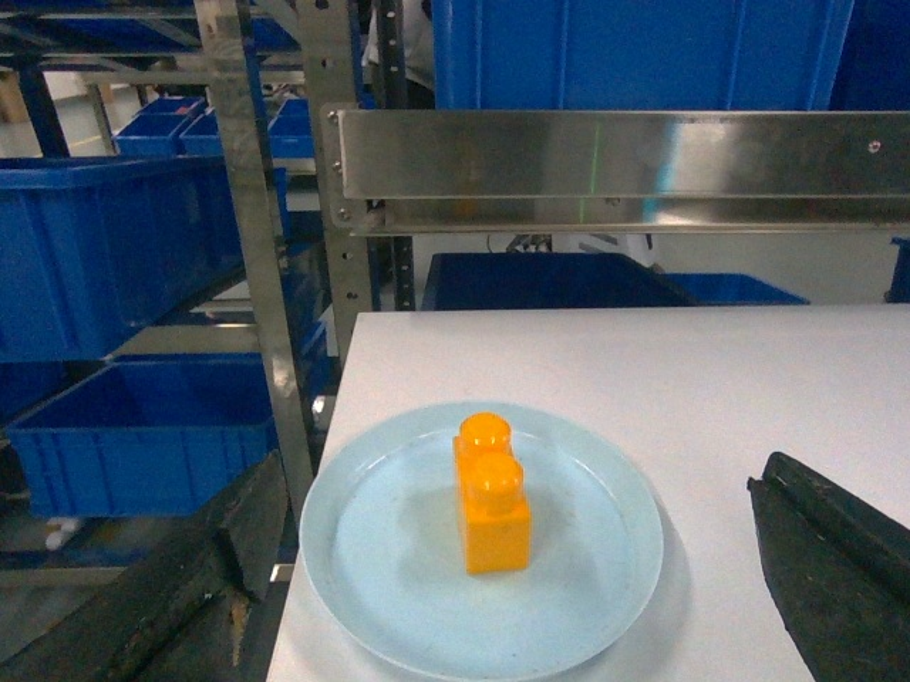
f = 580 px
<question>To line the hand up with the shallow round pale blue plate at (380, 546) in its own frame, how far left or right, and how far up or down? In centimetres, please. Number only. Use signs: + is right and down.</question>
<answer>[-5.0, 16.0]</answer>
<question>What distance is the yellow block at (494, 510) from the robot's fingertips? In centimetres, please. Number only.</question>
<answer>16.5</answer>
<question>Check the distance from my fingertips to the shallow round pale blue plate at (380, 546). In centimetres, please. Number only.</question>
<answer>21.0</answer>
